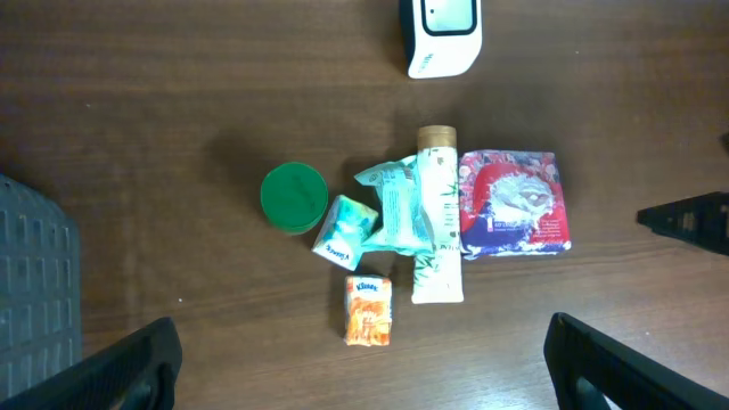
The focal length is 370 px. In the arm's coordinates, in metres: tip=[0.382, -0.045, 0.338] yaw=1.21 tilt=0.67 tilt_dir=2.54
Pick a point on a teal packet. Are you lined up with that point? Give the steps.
Teal packet: at (403, 237)
Where the gripper would land, going straight down: (308, 290)
Gap right in the picture ≈ 0.100 m
Gap up in the picture ≈ 0.059 m
Picture right, in the arm's axes = (cos(yaw), sin(yaw)) = (cos(1.21), sin(1.21)) = (0.353, 0.936)
Picture up, in the arm's axes = (-sin(yaw), cos(yaw)) = (-0.936, 0.353)
Move = gap right × picture right + gap up × picture up = 0.100 × (0.353, 0.936) + 0.059 × (-0.936, 0.353) = (-0.020, 0.114) m
Goal = tip + move = (0.382, -0.045) + (-0.020, 0.114) = (0.362, 0.069) m
Length of the move = √((-0.020)² + 0.114²) = 0.116 m
Lined up (within 0.02 m)? 0.116 ≥ 0.02, so no
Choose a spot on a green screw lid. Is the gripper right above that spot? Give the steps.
Green screw lid: at (294, 194)
Where the gripper would land, going straight down: (308, 290)
Gap right in the picture ≈ -0.021 m
Gap up in the picture ≈ 0.095 m
Picture right, in the arm's axes = (cos(yaw), sin(yaw)) = (cos(1.21), sin(1.21)) = (0.353, 0.936)
Picture up, in the arm's axes = (-sin(yaw), cos(yaw)) = (-0.936, 0.353)
Move = gap right × picture right + gap up × picture up = -0.021 × (0.353, 0.936) + 0.095 × (-0.936, 0.353) = (-0.096, 0.014) m
Goal = tip + move = (0.382, -0.045) + (-0.096, 0.014) = (0.286, -0.031) m
Length of the move = √((-0.096)² + 0.014²) = 0.097 m
Lined up (within 0.02 m)? 0.097 ≥ 0.02, so no
